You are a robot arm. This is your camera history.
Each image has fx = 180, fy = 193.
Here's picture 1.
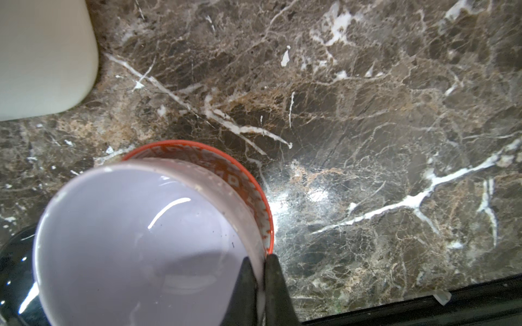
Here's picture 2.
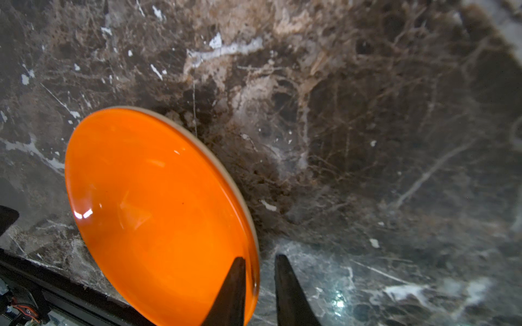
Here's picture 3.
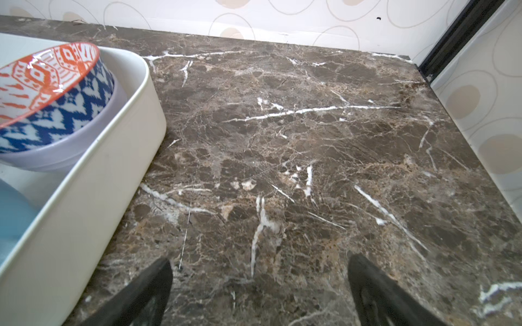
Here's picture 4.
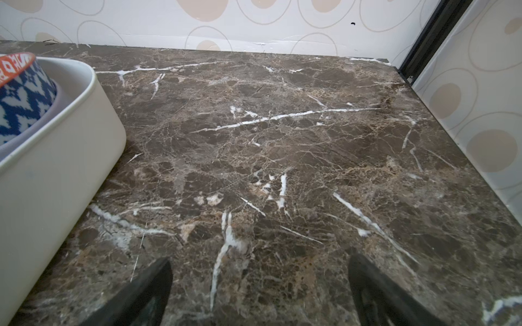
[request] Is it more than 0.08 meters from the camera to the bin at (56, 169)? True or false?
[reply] True
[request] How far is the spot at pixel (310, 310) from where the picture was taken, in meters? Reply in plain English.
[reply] The camera is 0.135 meters from the spot at pixel (310, 310).
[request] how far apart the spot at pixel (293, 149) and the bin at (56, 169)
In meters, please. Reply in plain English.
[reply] They're about 0.214 meters apart.
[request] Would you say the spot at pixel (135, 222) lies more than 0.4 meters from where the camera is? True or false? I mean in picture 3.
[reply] False
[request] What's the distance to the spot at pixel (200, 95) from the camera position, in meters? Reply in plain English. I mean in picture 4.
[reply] I'd say 0.282 meters.
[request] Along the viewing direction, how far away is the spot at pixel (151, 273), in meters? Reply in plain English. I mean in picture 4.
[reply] That's 0.080 meters.
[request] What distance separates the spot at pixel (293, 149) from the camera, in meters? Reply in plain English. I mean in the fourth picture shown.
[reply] Somewhere near 0.226 meters.
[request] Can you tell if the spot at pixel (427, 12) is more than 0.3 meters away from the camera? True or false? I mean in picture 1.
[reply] False
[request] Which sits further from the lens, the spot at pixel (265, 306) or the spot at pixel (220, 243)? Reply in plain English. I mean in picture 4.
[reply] The spot at pixel (220, 243), I'd say.
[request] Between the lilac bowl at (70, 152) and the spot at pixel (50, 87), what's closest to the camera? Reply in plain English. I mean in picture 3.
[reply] Going with the lilac bowl at (70, 152).
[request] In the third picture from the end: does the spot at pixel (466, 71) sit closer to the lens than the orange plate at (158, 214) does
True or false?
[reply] True
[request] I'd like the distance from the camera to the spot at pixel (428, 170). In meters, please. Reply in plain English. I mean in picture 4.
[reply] Roughly 0.214 meters from the viewpoint.
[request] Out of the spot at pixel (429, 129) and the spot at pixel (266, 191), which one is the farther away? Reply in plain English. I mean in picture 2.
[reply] The spot at pixel (266, 191) is more distant.
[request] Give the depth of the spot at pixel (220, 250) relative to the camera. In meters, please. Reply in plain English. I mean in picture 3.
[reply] Estimated at 0.169 meters.
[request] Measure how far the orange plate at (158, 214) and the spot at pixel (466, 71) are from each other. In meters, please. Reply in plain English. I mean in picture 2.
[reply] Roughly 0.177 meters in a straight line.
